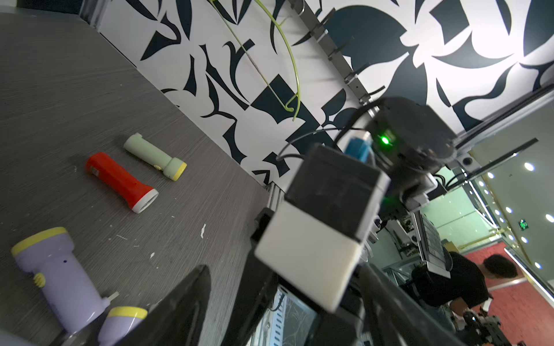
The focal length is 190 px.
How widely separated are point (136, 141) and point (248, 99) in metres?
0.352

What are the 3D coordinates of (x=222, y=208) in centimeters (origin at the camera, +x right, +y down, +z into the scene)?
(-16.6, 11.0, 53.3)

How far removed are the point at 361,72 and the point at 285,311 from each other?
666mm

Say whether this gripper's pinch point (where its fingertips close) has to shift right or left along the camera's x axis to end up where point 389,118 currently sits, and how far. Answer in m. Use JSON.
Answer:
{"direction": "right", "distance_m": 0.069}

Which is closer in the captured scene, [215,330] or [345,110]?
[215,330]

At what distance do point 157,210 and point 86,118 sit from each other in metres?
0.227

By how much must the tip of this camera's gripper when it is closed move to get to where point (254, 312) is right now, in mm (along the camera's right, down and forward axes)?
(-17, 31, 20)

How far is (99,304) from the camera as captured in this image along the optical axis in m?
0.253

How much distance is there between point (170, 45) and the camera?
1.970 feet

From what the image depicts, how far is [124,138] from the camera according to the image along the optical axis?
1.421 ft

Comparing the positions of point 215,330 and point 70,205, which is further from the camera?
point 215,330

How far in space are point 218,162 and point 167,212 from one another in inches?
9.50

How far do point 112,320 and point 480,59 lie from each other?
94.5cm

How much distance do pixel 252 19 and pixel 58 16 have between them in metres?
0.479

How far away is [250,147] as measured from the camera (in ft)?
2.438

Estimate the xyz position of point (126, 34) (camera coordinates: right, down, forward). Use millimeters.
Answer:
(-481, -381, 596)

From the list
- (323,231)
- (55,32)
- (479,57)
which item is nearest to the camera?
(323,231)

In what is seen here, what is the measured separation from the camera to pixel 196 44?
0.592m

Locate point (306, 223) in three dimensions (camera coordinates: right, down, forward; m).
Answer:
(0.008, 0.018, 0.064)

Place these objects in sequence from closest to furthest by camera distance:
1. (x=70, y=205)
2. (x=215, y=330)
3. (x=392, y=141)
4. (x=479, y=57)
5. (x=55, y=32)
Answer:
(x=392, y=141) → (x=70, y=205) → (x=215, y=330) → (x=55, y=32) → (x=479, y=57)

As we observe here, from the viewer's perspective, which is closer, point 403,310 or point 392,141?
point 403,310

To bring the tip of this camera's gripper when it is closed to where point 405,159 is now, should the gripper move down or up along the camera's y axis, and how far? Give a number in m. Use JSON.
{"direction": "up", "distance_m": 0.054}

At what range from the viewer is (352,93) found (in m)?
0.615

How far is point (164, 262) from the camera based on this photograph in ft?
1.180

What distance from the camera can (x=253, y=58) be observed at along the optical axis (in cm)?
59.5

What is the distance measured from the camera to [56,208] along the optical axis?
0.292 m

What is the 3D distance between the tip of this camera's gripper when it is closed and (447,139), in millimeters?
139
